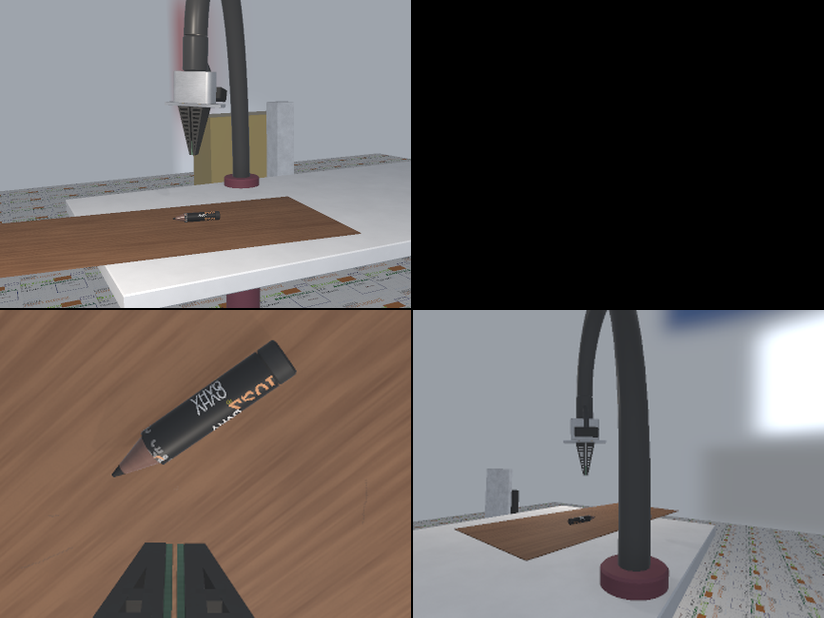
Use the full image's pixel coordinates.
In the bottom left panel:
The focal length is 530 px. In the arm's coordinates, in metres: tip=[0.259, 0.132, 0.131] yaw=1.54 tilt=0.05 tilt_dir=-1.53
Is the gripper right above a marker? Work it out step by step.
Marker: at (209, 408)
Where the gripper would land: (189, 417)
Error right in the image ≈ 0.008 m
Error up in the image ≈ 0.004 m
Image right, in the arm's axes = (cos(yaw), sin(yaw)) = (cos(1.54), sin(1.54)) = (0.031, 1.000)
Image up, in the arm's axes = (-sin(yaw), cos(yaw)) = (-1.000, 0.031)
Move = error right × image right + error up × image up = 0.008 × (0.031, 1.000) + 0.004 × (-1.000, 0.031) = (-0.004, 0.008) m
New position = tip + move = (0.259, 0.132) + (-0.004, 0.008) = (0.255, 0.140) m
Distance to move = √((-0.004)² + 0.008²) = 0.009 m
Lined up (within 0.02 m)? 0.009 < 0.02, so yes
